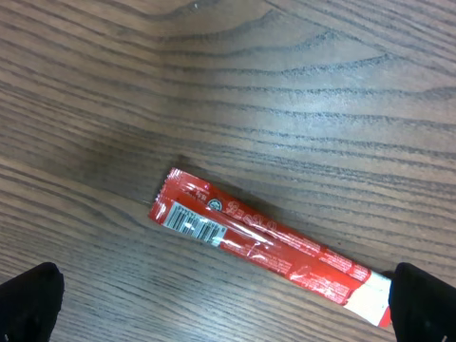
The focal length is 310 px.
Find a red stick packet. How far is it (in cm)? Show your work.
Location: (275, 248)
Edges: (268, 269), (288, 228)
Apparent size = √((288 - 268)² + (269 - 228)²) = 46 px
True size ≈ 2.6 cm
Depth = focal length · true size / apparent size = 310 · 2.6 / 46 = 17.5 cm
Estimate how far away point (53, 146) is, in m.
0.171
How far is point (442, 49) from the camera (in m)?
0.161
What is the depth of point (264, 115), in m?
0.167
